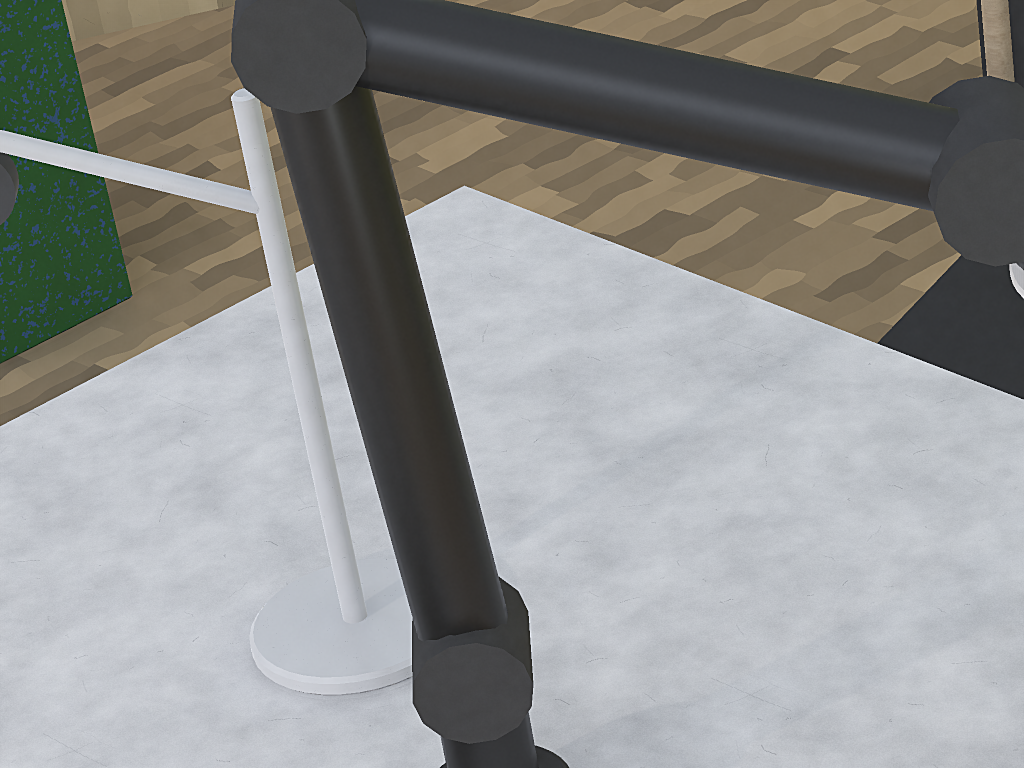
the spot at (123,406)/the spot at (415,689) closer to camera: The spot at (415,689).
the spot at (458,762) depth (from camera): 1.77 metres.
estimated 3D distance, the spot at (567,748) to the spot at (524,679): 0.17 metres.
